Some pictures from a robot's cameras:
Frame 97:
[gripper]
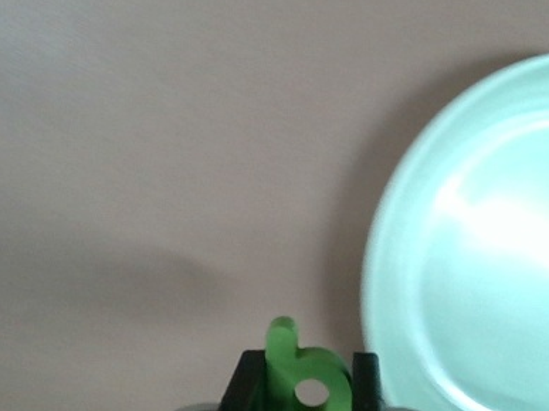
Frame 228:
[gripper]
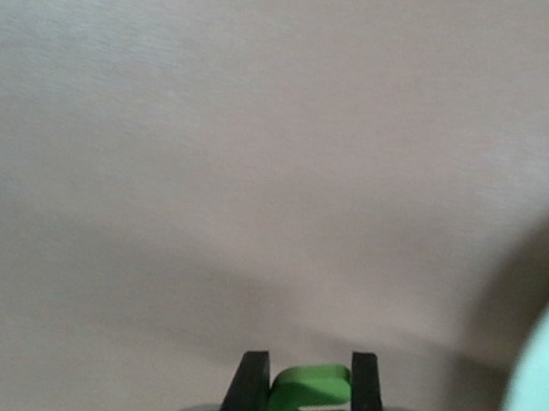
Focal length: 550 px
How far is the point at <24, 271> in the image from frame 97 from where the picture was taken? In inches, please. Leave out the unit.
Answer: 8.9
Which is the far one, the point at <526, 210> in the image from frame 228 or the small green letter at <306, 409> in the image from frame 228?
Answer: point at <526, 210> in the image from frame 228
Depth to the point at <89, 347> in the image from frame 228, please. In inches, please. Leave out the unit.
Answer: 8.3
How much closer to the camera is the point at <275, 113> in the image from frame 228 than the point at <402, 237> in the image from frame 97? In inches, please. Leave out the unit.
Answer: 1.2
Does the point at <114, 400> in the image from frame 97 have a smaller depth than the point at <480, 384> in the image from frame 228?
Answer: Nope.
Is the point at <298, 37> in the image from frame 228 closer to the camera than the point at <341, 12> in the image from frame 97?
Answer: Yep.
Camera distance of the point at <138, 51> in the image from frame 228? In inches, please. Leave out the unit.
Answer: 7.7
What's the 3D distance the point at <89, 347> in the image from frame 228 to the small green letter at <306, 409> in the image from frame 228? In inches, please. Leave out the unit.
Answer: 3.6
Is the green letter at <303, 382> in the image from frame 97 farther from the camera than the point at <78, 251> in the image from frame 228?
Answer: Nope.
